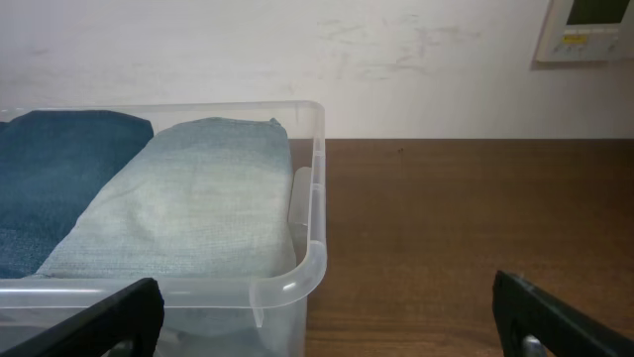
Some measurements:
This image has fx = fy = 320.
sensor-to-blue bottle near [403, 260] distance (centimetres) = Not in this picture
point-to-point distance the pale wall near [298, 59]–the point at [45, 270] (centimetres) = 47.7
